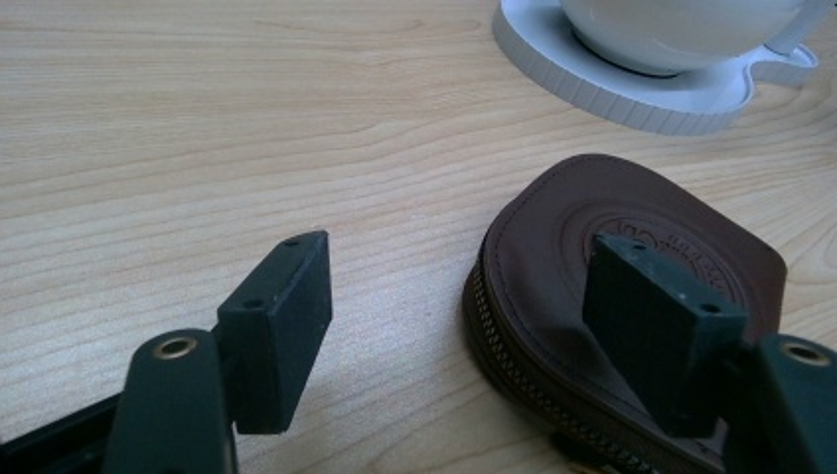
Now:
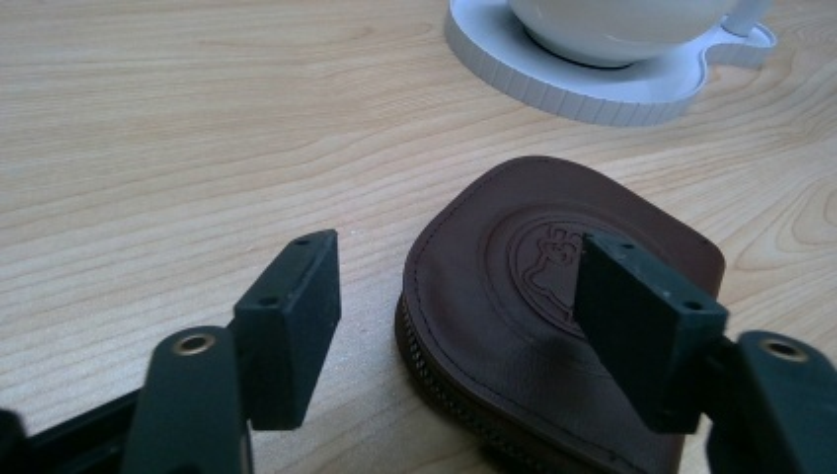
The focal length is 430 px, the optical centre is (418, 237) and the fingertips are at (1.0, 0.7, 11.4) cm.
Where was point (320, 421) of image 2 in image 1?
[390, 399]
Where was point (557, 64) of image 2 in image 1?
[606, 68]
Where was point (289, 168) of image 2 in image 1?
[348, 150]
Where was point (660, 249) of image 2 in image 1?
[727, 252]
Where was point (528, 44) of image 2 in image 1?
[577, 47]
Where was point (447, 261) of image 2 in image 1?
[525, 248]
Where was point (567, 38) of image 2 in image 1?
[618, 43]
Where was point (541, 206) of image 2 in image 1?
[609, 202]
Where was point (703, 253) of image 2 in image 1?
[766, 259]
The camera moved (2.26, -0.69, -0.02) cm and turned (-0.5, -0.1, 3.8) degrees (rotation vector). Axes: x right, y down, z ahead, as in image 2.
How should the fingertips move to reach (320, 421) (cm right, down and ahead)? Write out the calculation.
In image 1: (390, 399)
Lens distortion: small
With the camera's turn undone = (390, 399) rotated by (0.5, 0.1, -3.8) degrees = (401, 396)
Shift in x = 401 - 320 = 81 px
Pixels from centre = 401 - 418 = -17 px
Depth = (focal length · move right - pixels from centre · move ahead) / shift = (430 · 2.26 - (-17) · (-0.02)) / 81 = (971.8 - 0.34) / 81 = 971.46 / 81 = 12.0 cm
Right of the camera = (x - centre x) · depth / focal length = (320 - 418) · 12.0 / 430 = -2.7 cm
Down from the camera = (y - centre y) · depth / focal length = (421 - 237) · 12.0 / 430 = 5.1 cm
Offset = (right, down, depth) - fingertips = (-2.7, 5.1, 12.0) - (1.0, 0.7, 11.4) = (-3.7, 4.4, 0.6) cm
Would closing now pinch that exact spot? no
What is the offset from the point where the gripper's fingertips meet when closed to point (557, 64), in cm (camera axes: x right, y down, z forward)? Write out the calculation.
In image 1: (606, 68)
Lens distortion: small
With the camera's turn undone = (606, 68) rotated by (0.5, 0.1, -3.8) degrees = (596, 51)
Shift in x = 596 - 557 = 39 px
Pixels from centre = 596 - 418 = 178 px
Depth = (focal length · move right - pixels from centre · move ahead) / shift = (430 · 2.26 - 178 · (-0.02)) / 39 = (971.8 - (-3.56)) / 39 = 975.36 / 39 = 25.0 cm
Right of the camera = (x - centre x) · depth / focal length = (557 - 418) · 25.0 / 430 = 8.1 cm
Down from the camera = (y - centre y) · depth / focal length = (64 - 237) · 25.0 / 430 = -10.1 cm
Offset = (right, down, depth) - fingertips = (8.1, -10.1, 25.0) - (1.0, 0.7, 11.4) = (7.1, -10.8, 13.6) cm
Would closing now pinch that exact spot? no
